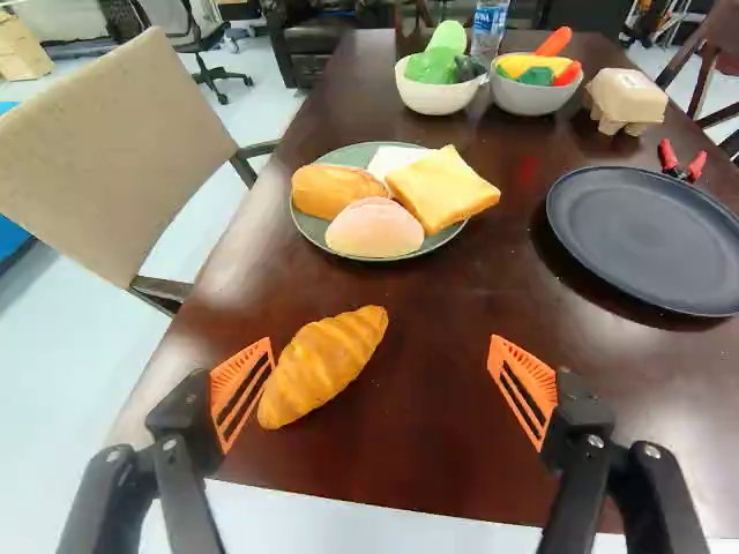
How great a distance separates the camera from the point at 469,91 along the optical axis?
48.9 centimetres

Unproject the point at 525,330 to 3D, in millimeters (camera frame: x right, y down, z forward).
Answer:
(150, 43, 282)

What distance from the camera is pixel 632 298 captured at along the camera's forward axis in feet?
0.978

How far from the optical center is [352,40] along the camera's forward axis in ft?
2.663

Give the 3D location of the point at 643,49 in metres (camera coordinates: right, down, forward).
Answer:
(2.690, -2.450, 2.631)

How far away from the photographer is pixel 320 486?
0.703ft

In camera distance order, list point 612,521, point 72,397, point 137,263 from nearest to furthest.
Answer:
point 612,521
point 137,263
point 72,397

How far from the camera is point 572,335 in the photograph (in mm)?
278

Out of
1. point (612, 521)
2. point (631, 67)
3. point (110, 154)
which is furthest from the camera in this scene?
point (631, 67)

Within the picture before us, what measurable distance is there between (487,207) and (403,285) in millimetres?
156

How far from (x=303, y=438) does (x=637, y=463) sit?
0.220 m

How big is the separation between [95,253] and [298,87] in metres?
2.377

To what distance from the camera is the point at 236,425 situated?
5.31 inches

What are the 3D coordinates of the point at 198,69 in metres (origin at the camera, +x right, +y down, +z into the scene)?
(-1.792, -2.154, 2.638)

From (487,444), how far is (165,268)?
1.556 metres

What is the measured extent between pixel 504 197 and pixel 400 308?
0.794ft

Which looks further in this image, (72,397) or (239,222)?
(72,397)

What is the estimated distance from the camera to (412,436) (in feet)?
0.760

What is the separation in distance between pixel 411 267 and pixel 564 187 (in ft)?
0.849

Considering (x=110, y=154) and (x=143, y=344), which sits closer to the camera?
(x=110, y=154)

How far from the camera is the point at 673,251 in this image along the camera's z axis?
329 mm

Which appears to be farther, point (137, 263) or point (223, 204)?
point (223, 204)

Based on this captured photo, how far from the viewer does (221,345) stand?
0.284 metres
